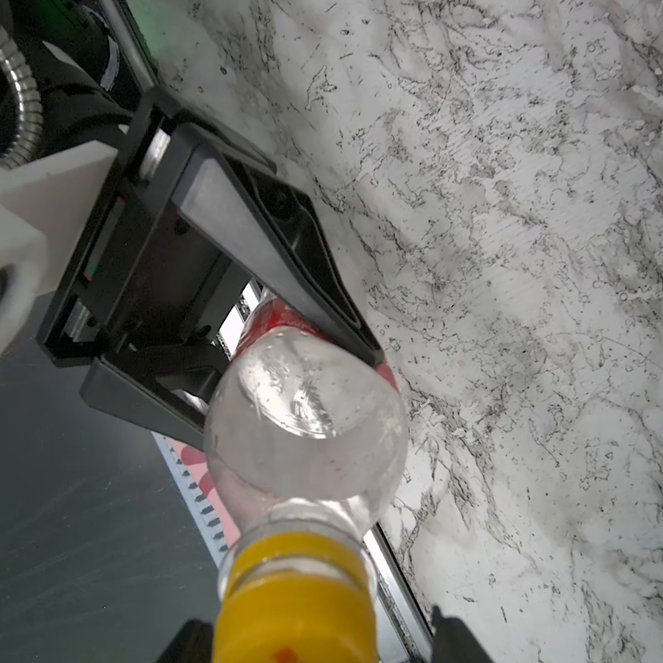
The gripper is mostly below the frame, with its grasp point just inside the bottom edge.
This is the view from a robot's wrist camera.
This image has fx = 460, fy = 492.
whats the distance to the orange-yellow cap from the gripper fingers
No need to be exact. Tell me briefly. About 0.02 m from the orange-yellow cap.
